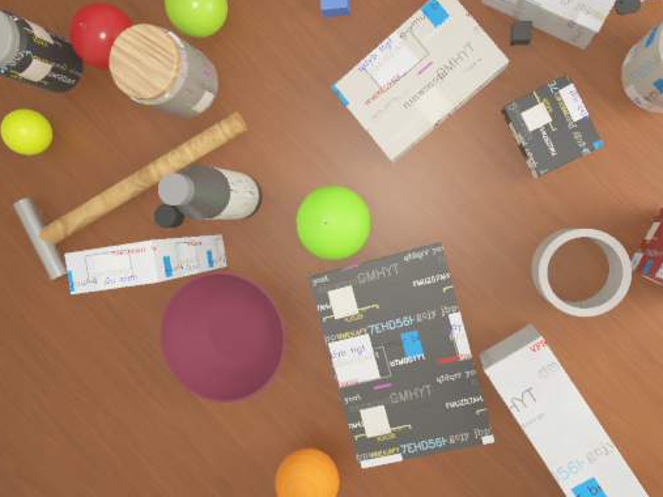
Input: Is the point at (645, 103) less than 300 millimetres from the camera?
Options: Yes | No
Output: No
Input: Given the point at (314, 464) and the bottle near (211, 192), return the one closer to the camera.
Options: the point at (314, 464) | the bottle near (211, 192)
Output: the bottle near (211, 192)
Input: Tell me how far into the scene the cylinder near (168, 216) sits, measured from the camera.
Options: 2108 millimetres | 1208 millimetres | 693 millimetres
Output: 693 millimetres
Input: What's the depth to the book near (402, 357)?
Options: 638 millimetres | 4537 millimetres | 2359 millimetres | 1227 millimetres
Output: 638 millimetres
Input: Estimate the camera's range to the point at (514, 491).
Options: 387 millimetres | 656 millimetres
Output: 656 millimetres
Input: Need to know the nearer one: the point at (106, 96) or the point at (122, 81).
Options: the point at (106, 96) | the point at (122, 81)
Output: the point at (122, 81)
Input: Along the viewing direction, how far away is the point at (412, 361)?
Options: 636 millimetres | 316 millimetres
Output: 636 millimetres
